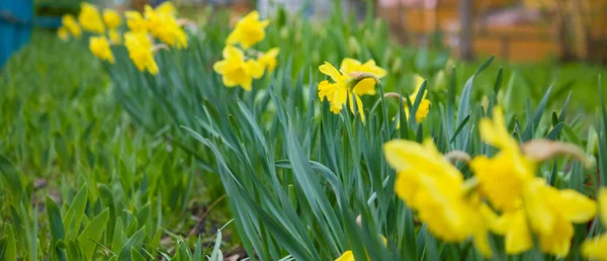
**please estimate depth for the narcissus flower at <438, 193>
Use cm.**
Maybe 57.6 centimeters.

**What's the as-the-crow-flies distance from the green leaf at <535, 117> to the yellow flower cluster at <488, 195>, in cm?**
Roughly 44.0 centimeters in a straight line.

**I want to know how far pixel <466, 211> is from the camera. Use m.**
It's roughly 0.585 meters from the lens.

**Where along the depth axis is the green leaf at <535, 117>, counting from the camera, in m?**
Somewhere near 1.009 meters.

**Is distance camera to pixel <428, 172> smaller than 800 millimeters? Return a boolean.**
True

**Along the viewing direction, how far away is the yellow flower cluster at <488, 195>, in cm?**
The camera is 59.2 centimeters from the yellow flower cluster at <488, 195>.

